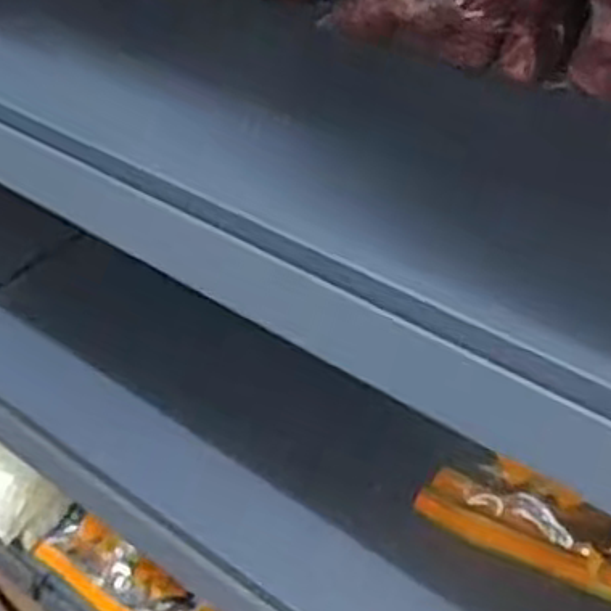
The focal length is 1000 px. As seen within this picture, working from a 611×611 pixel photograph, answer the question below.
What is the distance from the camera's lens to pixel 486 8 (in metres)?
0.422

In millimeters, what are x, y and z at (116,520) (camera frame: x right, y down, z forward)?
(-147, 167, 803)

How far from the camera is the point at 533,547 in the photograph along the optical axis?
0.611 metres

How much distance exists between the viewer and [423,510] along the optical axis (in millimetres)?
636

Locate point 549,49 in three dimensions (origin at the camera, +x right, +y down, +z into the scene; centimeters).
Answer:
(10.7, -11.3, 43.2)

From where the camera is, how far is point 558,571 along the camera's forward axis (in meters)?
0.596

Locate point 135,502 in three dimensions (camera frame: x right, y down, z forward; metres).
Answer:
(-0.130, 0.152, 0.794)

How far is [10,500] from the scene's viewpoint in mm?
1079

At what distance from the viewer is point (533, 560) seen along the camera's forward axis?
60.6 cm

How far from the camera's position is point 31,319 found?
0.889m

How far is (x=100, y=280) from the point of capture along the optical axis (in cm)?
90.6

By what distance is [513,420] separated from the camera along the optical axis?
67.9cm
